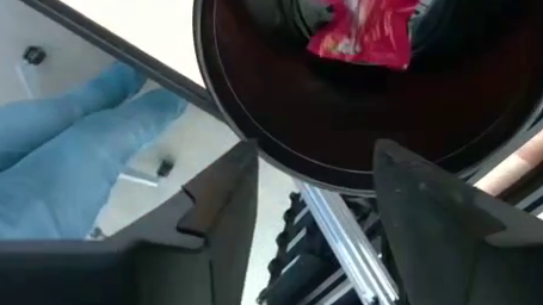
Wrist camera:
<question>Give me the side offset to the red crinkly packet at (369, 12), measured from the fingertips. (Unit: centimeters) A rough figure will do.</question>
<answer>right: 4 centimeters</answer>
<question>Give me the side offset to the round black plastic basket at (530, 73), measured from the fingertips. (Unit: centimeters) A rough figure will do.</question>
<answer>right: 9 centimeters</answer>
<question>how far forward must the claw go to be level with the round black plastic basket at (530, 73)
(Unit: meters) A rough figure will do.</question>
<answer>0.06 meters</answer>
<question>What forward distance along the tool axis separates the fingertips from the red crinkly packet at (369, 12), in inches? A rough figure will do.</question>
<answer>6 inches</answer>
